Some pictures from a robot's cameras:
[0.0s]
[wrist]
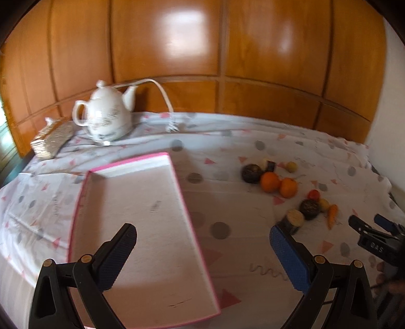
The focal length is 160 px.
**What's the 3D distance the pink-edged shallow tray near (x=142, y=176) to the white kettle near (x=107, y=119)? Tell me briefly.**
About 224 millimeters, straight-line.

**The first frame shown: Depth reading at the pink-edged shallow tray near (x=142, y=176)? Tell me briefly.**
301 millimeters.

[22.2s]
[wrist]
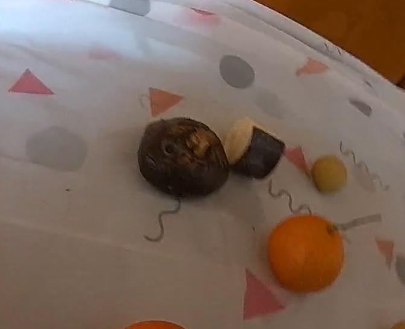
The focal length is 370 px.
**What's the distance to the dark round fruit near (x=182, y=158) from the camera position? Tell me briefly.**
Roughly 171 millimeters.

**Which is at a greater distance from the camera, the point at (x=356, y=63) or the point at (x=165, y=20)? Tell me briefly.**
My answer is the point at (x=356, y=63).

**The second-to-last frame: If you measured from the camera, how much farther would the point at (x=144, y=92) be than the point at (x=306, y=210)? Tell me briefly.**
The point at (x=144, y=92) is farther by 255 millimeters.

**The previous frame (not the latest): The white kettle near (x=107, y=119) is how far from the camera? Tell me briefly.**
Around 376 millimeters.

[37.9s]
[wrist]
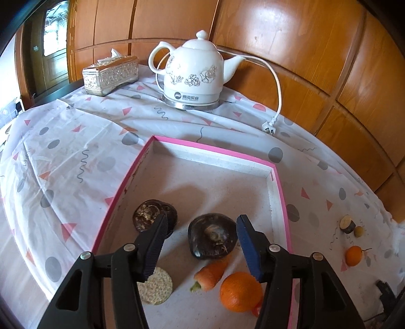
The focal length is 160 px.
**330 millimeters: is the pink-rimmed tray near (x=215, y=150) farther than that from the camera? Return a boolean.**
false

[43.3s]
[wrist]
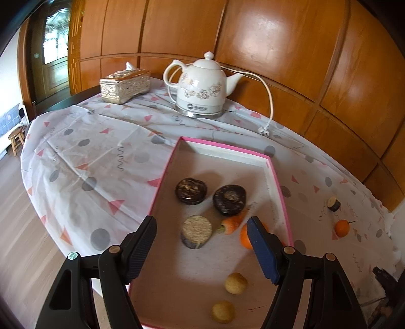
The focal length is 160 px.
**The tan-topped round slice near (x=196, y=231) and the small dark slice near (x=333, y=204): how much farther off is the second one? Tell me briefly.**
97 millimeters, approximately.

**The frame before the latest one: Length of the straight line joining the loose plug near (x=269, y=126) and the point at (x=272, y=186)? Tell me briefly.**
166 millimeters or so.

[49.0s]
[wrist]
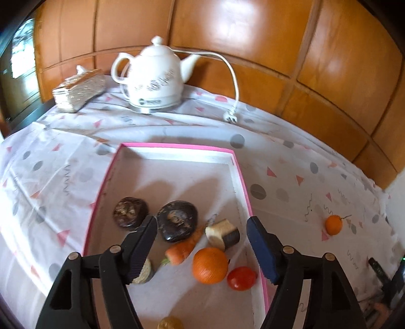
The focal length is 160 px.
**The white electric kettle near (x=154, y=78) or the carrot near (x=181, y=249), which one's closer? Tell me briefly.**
The carrot is in front.

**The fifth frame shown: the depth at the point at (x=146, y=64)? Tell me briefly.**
265 millimeters, roughly.

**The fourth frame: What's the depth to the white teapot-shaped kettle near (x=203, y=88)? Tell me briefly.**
Somewhere near 359 millimeters.

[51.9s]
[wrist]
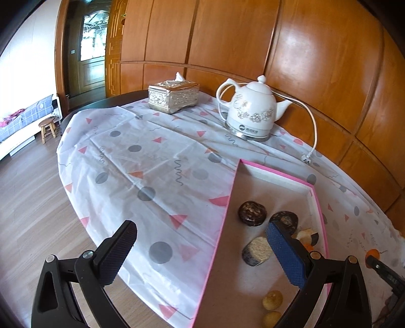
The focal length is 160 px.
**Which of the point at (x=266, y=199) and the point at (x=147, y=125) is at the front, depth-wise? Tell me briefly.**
The point at (x=266, y=199) sits closer.

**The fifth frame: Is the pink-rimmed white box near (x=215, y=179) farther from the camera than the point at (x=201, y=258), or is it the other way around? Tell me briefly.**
The pink-rimmed white box near (x=215, y=179), I'd say.

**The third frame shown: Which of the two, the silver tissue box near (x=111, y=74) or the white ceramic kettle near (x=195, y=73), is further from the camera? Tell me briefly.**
It would be the silver tissue box.

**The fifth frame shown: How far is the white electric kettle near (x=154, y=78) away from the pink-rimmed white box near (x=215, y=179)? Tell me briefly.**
Roughly 257 millimeters in a straight line.

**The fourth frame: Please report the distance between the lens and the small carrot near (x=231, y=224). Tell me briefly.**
I'd estimate 184 millimeters.

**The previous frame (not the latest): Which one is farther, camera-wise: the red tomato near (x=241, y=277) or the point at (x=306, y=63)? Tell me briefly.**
The more distant is the point at (x=306, y=63).

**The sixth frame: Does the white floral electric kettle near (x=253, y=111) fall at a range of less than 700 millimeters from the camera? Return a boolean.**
true

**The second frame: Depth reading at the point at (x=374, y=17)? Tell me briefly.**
It's roughly 396 millimeters from the lens.

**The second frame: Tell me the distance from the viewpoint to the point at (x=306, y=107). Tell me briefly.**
The camera is 309 millimeters from the point at (x=306, y=107).

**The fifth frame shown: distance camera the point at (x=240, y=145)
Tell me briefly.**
I'd estimate 300 millimeters.

